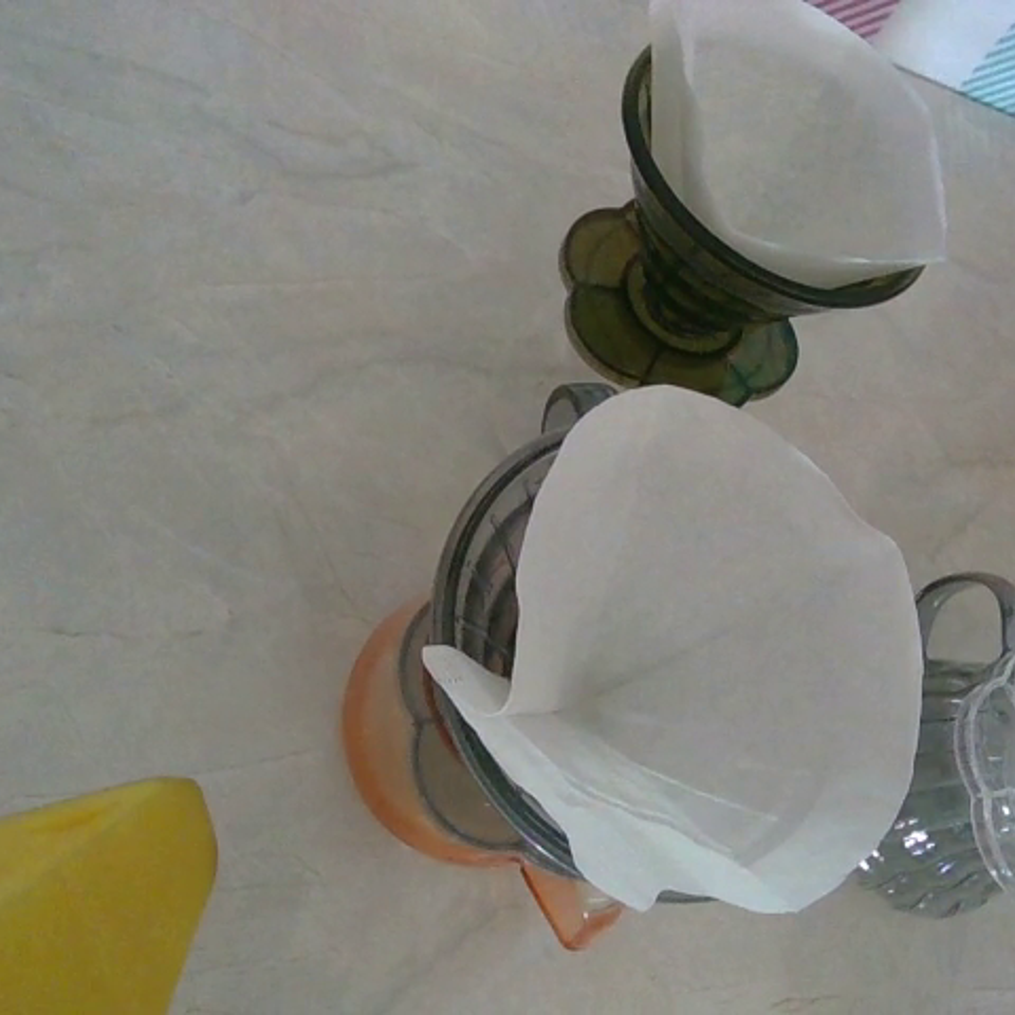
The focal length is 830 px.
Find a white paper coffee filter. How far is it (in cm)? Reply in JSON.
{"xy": [707, 707], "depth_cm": 20.8}
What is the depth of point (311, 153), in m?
0.394
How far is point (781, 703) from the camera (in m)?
0.194
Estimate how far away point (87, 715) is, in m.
0.273
